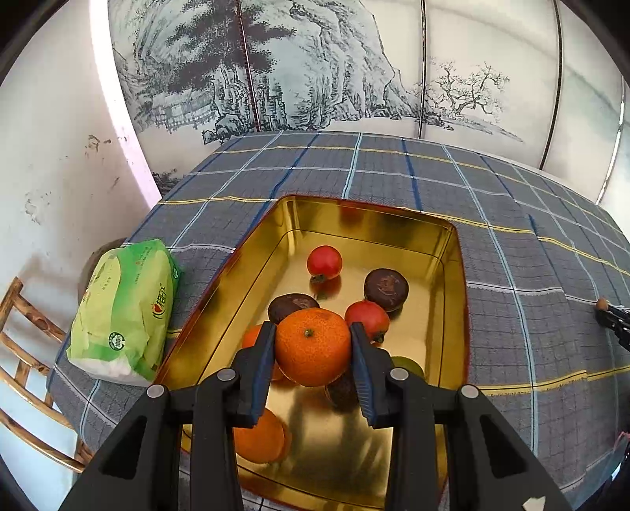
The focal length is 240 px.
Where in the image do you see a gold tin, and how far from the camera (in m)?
(370, 220), 0.234 m

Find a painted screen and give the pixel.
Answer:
(315, 71)

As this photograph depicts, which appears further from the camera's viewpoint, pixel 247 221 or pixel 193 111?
pixel 193 111

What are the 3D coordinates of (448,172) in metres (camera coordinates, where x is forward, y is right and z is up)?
(0.379, 0.252, 0.177)

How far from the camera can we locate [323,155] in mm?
434

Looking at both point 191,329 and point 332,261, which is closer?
point 191,329

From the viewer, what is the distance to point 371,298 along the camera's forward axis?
18.8cm

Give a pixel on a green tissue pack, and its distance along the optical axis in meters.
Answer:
(126, 311), 0.151 meters

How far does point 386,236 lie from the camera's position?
0.241 meters

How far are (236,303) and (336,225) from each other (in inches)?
5.08

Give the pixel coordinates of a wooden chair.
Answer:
[24, 354]

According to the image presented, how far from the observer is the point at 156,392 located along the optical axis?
2.34 inches

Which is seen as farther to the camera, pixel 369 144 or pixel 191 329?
pixel 369 144

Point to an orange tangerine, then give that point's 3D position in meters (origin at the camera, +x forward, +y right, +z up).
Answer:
(312, 346), at (0.096, 0.000, -0.032)

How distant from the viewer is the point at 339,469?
0.118m

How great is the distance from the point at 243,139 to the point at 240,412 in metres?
0.654

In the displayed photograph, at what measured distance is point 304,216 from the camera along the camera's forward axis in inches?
10.08

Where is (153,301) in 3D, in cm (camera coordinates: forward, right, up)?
(17.4, -13.6, -2.9)

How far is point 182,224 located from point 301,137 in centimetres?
36.8

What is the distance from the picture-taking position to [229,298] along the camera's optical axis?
0.625ft

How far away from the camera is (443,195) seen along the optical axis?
1.057 feet

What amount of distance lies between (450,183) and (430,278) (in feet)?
0.755
